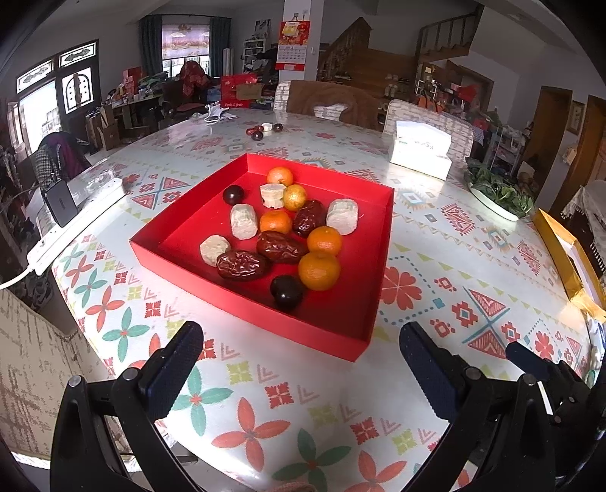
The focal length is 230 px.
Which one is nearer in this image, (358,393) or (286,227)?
(358,393)

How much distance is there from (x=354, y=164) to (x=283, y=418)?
0.43 meters

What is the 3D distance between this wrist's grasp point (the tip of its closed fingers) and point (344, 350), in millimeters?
49

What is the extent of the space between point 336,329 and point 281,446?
101 mm

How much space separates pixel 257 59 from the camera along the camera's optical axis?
209.4 cm

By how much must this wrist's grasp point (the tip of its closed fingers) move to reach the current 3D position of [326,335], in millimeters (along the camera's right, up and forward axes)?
(16, -18, 15)

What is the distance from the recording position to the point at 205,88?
2.64 metres

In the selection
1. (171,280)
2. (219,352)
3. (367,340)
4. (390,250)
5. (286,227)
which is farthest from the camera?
(390,250)

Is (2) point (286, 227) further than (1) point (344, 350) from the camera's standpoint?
Yes

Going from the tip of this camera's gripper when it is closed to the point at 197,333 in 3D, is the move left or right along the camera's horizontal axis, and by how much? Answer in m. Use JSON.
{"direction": "left", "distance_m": 0.047}

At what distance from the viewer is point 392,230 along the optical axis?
28.3 cm

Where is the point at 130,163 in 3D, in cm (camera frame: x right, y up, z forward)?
(-40.1, 21.5, 40.5)

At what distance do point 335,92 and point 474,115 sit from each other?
232.1 centimetres

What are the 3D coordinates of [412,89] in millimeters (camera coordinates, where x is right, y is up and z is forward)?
(1314, 1977, 2022)

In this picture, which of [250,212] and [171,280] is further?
[250,212]

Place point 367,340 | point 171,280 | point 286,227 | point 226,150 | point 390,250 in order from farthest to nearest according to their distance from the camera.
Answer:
1. point 226,150
2. point 390,250
3. point 286,227
4. point 171,280
5. point 367,340

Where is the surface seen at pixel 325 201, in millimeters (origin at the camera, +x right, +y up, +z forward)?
(32, 73, 309)

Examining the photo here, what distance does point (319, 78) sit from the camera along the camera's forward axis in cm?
233.4

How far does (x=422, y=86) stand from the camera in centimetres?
189.7

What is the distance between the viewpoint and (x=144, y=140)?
20.80 inches

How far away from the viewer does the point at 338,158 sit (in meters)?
0.44

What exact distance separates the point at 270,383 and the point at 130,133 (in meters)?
4.43

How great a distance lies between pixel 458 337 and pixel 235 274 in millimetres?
216

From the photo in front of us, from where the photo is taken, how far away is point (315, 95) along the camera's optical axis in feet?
2.73

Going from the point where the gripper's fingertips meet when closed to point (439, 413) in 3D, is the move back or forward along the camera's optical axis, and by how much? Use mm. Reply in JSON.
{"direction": "back", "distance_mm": 71}

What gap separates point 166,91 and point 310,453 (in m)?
3.78

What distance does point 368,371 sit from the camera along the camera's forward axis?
0.16 meters
